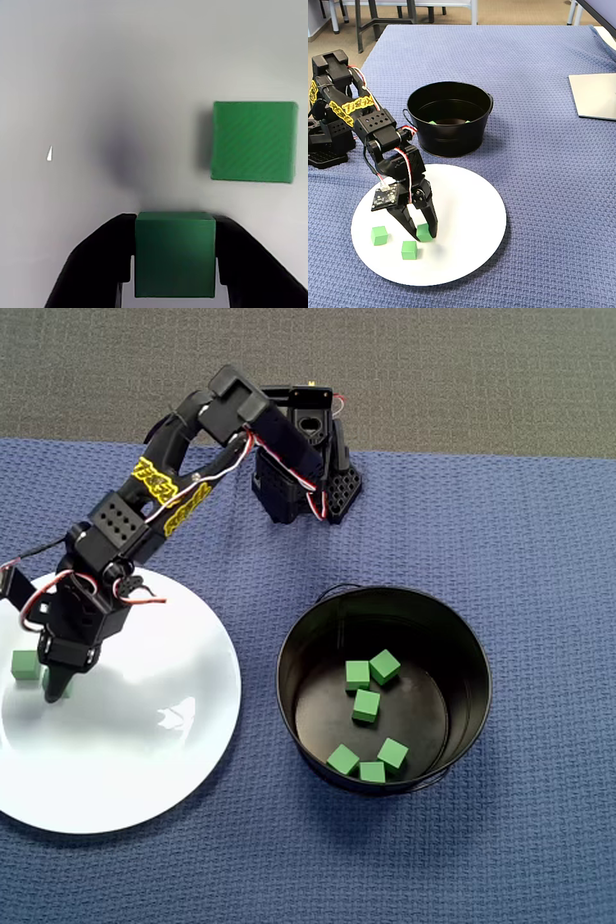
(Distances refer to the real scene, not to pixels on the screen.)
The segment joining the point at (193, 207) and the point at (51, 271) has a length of sixty-one millimetres.
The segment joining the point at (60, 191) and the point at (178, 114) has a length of fifty millimetres.
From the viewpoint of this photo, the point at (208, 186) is one hundred seven millimetres away.
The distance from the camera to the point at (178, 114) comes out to one hundred ten millimetres.
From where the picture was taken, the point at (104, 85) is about one hundred eighteen millimetres away.
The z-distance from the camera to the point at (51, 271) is one hundred twenty-six millimetres.
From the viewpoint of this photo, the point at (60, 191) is one hundred twenty-three millimetres away.
